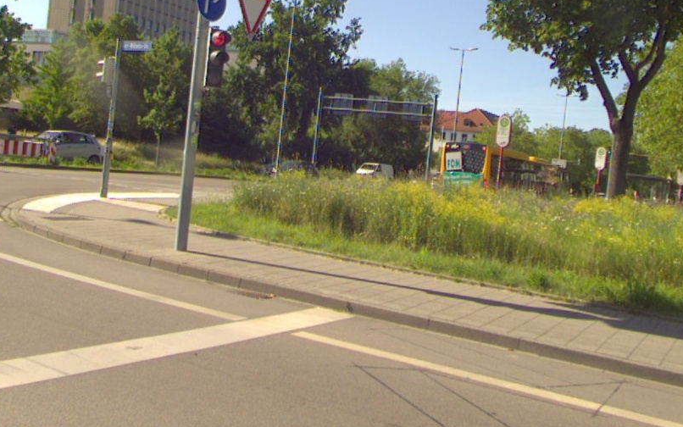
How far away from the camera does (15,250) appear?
11082 millimetres

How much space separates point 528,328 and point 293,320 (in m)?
2.69

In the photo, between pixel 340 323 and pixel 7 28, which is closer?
pixel 340 323

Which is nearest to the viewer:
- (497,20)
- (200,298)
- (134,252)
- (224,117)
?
(200,298)

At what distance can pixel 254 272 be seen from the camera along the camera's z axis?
11.0 meters

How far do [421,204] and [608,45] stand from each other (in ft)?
42.2

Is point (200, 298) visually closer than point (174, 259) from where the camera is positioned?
Yes

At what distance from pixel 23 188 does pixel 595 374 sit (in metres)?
14.9

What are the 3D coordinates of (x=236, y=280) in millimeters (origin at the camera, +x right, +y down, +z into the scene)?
(-1327, 802, 10506)

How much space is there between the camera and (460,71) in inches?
2927

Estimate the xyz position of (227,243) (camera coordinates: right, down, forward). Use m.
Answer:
(-1.87, 0.47, 13.55)

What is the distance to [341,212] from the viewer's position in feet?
50.0

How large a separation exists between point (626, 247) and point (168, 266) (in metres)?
7.09

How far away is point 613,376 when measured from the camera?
8.24 meters

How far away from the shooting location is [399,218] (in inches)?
583

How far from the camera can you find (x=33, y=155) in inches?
1237

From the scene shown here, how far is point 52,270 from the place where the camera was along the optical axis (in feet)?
32.2

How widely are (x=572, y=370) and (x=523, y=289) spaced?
374cm

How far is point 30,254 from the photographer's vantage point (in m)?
10.8

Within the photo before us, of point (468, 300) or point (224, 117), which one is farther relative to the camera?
point (224, 117)

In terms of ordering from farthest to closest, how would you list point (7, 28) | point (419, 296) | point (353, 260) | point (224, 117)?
point (224, 117) → point (7, 28) → point (353, 260) → point (419, 296)

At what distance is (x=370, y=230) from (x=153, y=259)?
4716mm

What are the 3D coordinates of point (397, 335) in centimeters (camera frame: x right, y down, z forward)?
(56, 120, 878)
